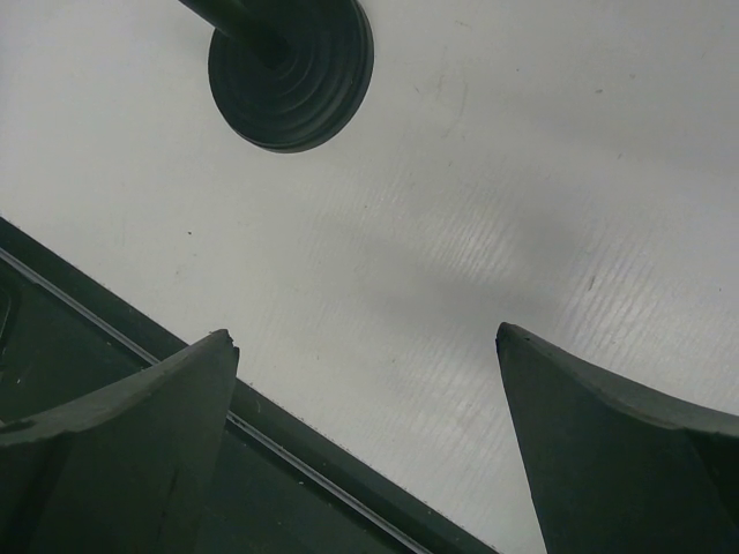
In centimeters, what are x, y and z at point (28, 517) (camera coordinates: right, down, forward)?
(-4.6, 3.2, 6.0)

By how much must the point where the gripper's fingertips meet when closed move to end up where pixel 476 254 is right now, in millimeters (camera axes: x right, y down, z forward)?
(62, -34, 110)

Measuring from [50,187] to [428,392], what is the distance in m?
0.35

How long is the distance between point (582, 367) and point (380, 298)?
181 mm

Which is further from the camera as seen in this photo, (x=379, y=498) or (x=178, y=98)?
(x=178, y=98)

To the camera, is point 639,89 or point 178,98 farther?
point 178,98

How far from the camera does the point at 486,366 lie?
26.1cm

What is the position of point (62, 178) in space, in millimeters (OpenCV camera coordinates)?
(-250, -85, 362)

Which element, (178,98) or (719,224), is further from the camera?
(178,98)

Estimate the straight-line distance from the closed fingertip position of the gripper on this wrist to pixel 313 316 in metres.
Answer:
0.15

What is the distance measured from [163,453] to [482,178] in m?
0.21

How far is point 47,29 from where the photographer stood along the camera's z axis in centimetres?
35.9

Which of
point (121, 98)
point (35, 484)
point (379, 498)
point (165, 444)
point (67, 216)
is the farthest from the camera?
point (67, 216)

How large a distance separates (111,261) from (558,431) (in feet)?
1.16

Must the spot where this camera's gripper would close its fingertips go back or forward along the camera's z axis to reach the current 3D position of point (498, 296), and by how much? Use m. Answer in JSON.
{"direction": "forward", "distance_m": 0.107}

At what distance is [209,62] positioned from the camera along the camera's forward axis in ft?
0.96

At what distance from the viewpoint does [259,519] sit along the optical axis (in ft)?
1.03

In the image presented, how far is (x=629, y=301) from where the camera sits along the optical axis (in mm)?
235

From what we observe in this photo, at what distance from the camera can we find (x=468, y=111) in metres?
0.26

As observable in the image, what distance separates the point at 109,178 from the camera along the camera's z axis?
346mm

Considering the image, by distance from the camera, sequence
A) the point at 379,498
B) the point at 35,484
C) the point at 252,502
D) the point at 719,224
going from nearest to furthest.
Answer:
the point at 35,484 → the point at 719,224 → the point at 379,498 → the point at 252,502

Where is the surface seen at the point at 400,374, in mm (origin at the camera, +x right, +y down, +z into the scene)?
(18, 57, 278)

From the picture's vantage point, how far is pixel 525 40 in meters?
0.24

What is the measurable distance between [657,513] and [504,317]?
7.52 inches

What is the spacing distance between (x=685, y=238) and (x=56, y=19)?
1.538ft

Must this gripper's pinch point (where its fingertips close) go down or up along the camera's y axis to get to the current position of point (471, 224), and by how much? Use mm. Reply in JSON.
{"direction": "up", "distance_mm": 51}

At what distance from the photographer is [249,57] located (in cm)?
27.8
